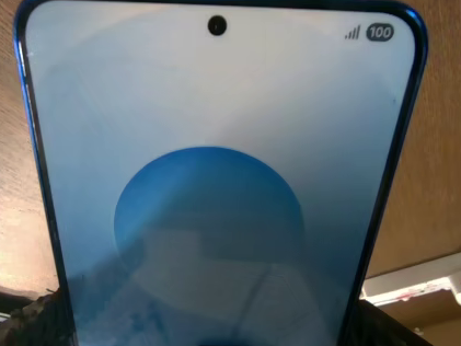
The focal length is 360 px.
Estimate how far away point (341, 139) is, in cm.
7.0
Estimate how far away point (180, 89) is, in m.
0.068
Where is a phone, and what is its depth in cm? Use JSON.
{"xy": [219, 104], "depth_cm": 6.8}
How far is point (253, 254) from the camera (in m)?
0.082
